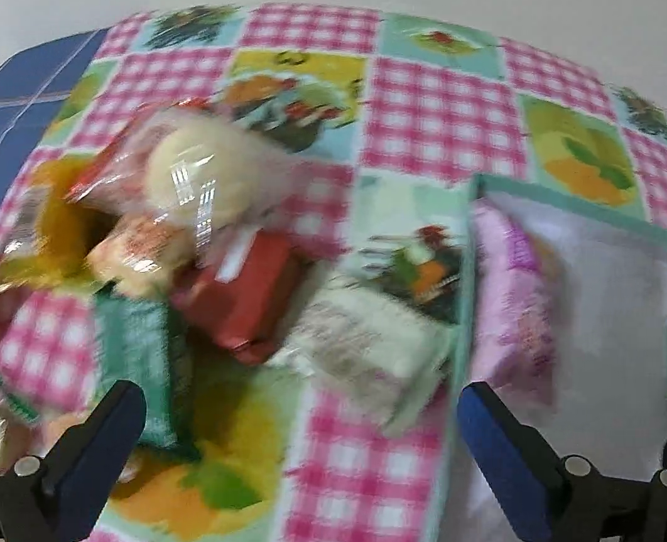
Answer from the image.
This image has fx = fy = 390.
What's the camera depth reading for the spot at 491,518?
Answer:
14.9 centimetres
What's the camera depth reading for the spot at 483,502?
Answer:
15.3 centimetres
What's the camera depth reading for the spot at 583,76?
Answer:
29.9 centimetres
What's the camera depth reading for the spot at 514,44?
Answer:
30.9 centimetres
What's the camera depth reading for the spot at 220,462?
Answer:
16.3 centimetres
What's the camera depth reading for the spot at 208,274?
Answer:
18.2 centimetres
depth of the spot at 421,500
Answer:
15.7 centimetres
